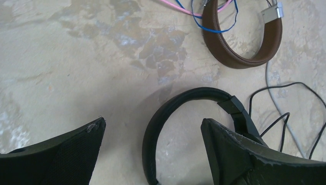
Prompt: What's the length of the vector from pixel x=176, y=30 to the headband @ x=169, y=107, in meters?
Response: 0.125 m

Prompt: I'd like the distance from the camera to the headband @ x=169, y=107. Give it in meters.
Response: 0.194 m

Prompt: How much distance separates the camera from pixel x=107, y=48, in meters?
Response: 0.208 m

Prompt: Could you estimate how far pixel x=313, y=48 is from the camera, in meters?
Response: 0.380 m

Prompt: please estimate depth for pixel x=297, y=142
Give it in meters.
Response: 0.321 m

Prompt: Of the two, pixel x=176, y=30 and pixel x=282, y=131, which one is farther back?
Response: pixel x=282, y=131

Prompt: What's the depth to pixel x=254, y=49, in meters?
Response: 0.305 m

